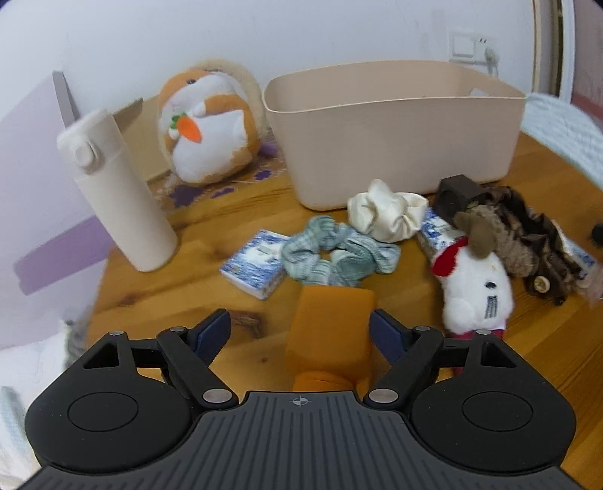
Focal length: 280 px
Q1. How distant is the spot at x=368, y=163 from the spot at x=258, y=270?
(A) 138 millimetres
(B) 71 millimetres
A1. (A)

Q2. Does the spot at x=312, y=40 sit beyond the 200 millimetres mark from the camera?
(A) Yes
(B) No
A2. (A)

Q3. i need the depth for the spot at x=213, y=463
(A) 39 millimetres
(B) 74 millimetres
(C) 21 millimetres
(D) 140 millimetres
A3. (A)

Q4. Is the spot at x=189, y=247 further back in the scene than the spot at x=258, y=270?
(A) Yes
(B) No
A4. (A)

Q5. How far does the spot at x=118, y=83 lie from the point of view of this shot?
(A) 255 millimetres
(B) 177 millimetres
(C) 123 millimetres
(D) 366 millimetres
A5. (D)

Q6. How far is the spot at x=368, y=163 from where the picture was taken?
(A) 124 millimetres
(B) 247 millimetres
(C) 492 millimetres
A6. (B)

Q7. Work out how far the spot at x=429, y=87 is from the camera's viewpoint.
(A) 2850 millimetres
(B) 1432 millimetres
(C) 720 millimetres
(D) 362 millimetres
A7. (D)

